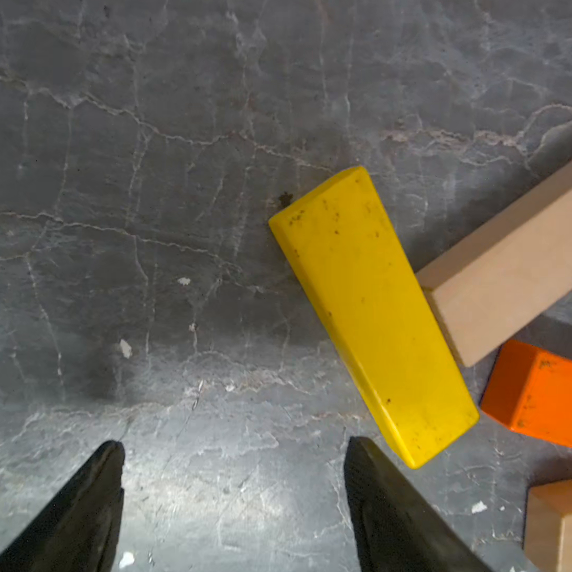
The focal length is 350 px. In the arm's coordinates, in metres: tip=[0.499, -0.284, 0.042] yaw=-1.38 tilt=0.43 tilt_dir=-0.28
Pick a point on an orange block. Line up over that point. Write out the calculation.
Orange block: pixel (560, 402)
Where the gripper would land: (222, 424)
Gap right in the image ~ 0.121 m
Gap up in the image ~ 0.002 m
Image right, in the arm's axes = (cos(yaw), sin(yaw)) = (cos(-1.38), sin(-1.38)) = (0.190, -0.982)
Image up, in the arm's axes = (-sin(yaw), cos(yaw)) = (0.982, 0.190)
Move = gap right * image right + gap up * image up = 0.121 * (0.190, -0.982) + 0.002 * (0.982, 0.190) = (0.025, -0.118) m
Target = tip + move = (0.499, -0.284) + (0.025, -0.118) = (0.524, -0.402) m
Distance to move = sqrt(0.025**2 + (-0.118)**2) = 0.121 m
Lined up already (within 0.02 m)? 0.121 >= 0.02, so no
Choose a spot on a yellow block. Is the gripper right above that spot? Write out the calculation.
Yellow block: pixel (333, 231)
Where the gripper would land: (222, 424)
Gap right in the image ~ 0.030 m
Gap up in the image ~ 0.058 m
Image right, in the arm's axes = (cos(yaw), sin(yaw)) = (cos(-1.38), sin(-1.38)) = (0.190, -0.982)
Image up, in the arm's axes = (-sin(yaw), cos(yaw)) = (0.982, 0.190)
Move = gap right * image right + gap up * image up = 0.030 * (0.190, -0.982) + 0.058 * (0.982, 0.190) = (0.063, -0.018) m
Target = tip + move = (0.499, -0.284) + (0.063, -0.018) = (0.562, -0.302) m
Distance to move = sqrt(0.063**2 + (-0.018)**2) = 0.066 m
Lined up (within 0.02 m)? 0.066 >= 0.02, so no
